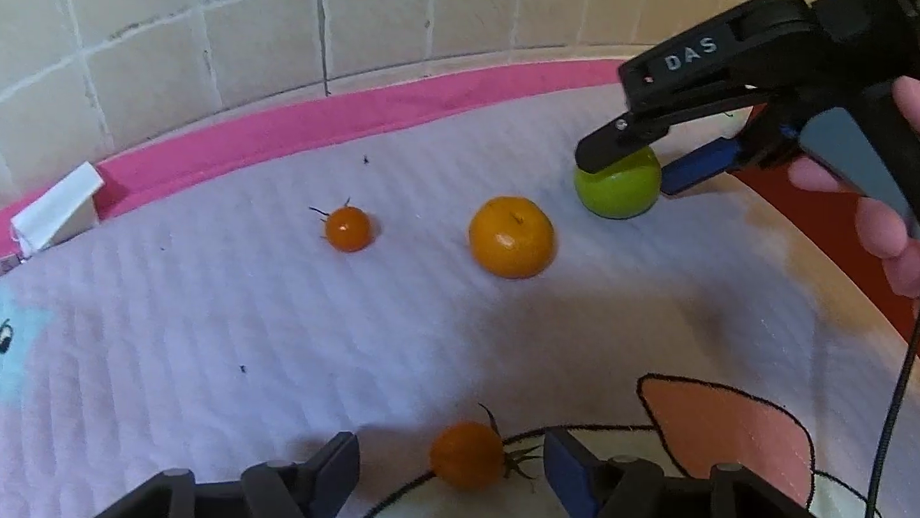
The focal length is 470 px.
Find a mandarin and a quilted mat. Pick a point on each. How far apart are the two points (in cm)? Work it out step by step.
Mandarin: pixel (512, 236), depth ≈ 20.1 cm
Quilted mat: pixel (192, 326), depth ≈ 17.9 cm
Difference in the image plane ≈ 14.2 cm
Depth difference = 20.1 - 17.9 = 2.2 cm
Straight-line distance = √(difference in the image plane² + depth difference²) = √(14.2² + 2.2²) = 14.4 cm
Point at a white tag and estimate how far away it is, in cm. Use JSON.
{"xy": [55, 215], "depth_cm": 18.2}
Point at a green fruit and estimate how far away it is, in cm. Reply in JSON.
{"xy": [617, 191], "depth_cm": 23.2}
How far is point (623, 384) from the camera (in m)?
0.185
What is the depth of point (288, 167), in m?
0.245
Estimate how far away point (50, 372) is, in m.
0.154
